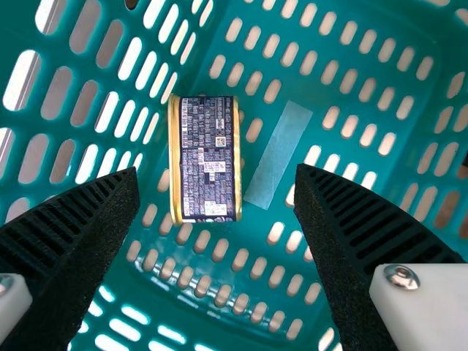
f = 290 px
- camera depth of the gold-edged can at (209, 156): 204 mm
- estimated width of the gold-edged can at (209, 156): 51 mm
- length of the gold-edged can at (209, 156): 92 mm
